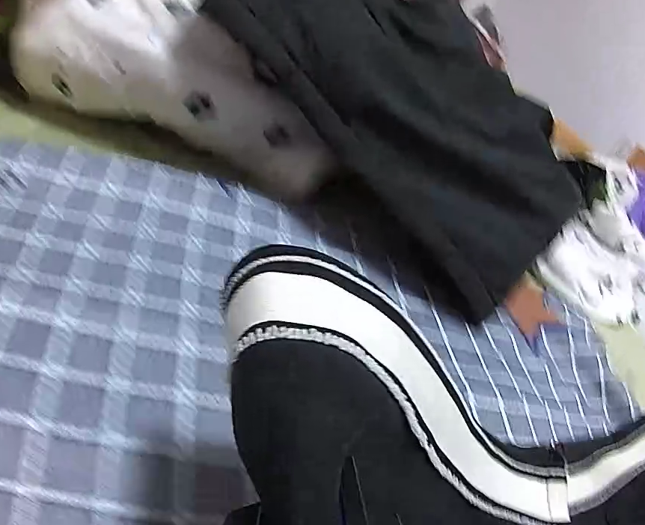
Quick one: pixel (248, 16) or pixel (75, 436), which is farther out from the camera?
Pixel (248, 16).
Any idea how far pixel (215, 78) is from pixel (57, 318)?
29.4 cm.
What's the z-distance of pixel (53, 39) from the camera?
40.1 cm.
Compute the norm of the vector from pixel (248, 16) to pixel (75, 436).
37.4 cm.
